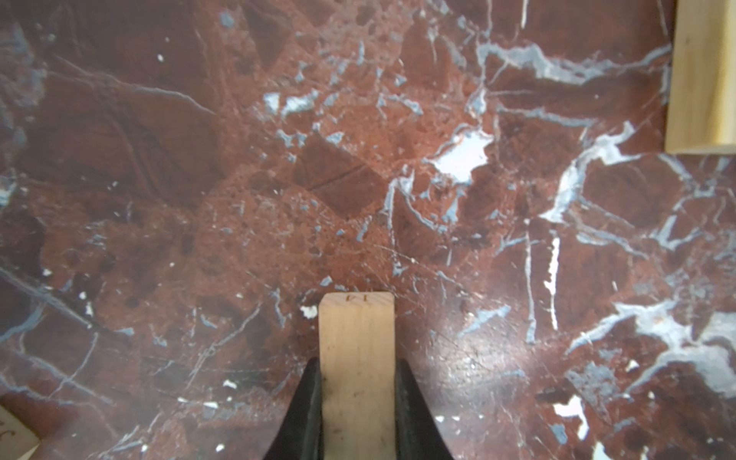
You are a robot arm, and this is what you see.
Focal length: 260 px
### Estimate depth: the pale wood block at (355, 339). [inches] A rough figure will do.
3 in

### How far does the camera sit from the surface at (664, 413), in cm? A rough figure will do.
10 cm

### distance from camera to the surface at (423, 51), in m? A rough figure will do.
0.09 m

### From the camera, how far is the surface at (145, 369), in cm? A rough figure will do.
10 cm

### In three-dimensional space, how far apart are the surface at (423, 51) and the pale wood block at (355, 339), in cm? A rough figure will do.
10 cm

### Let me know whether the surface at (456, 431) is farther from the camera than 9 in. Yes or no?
no

